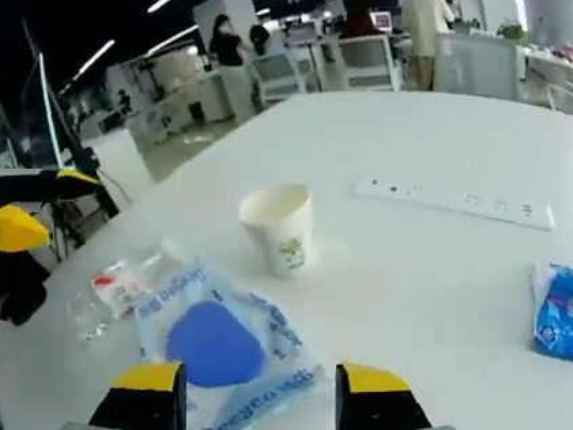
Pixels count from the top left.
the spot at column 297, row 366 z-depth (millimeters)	193
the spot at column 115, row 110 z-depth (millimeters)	4319
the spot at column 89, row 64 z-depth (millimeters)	3802
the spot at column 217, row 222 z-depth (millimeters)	421
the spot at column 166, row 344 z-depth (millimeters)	233
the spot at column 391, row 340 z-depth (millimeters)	211
